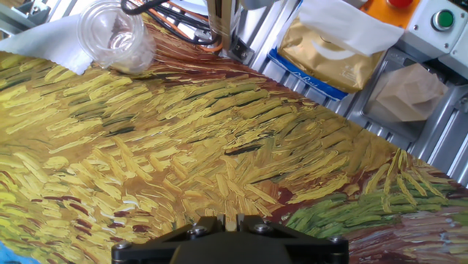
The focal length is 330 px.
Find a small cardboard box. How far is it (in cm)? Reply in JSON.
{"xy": [413, 92], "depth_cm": 46.1}
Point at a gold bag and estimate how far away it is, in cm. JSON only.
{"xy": [341, 68], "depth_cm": 47.0}
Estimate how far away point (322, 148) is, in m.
0.55
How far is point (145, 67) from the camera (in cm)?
51.6
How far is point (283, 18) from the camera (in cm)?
55.0
